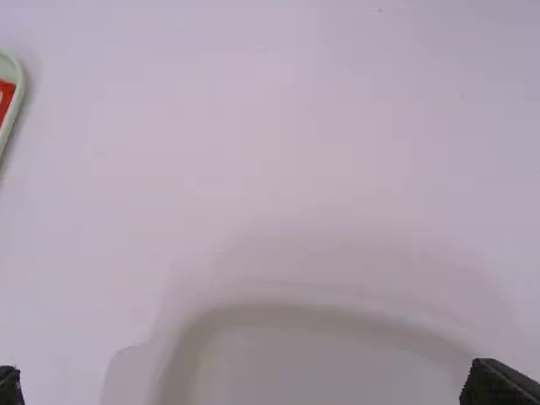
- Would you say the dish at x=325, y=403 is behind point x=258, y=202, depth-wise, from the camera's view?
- no
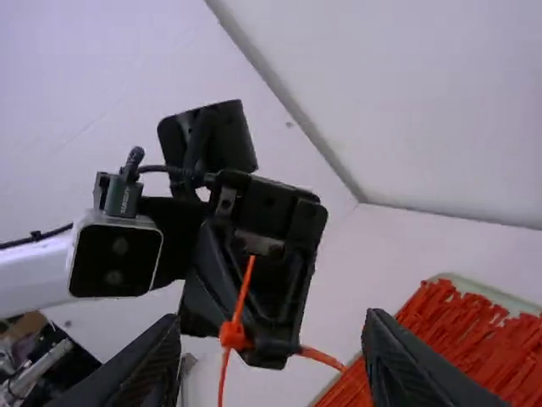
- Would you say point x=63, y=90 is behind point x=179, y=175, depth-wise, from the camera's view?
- yes
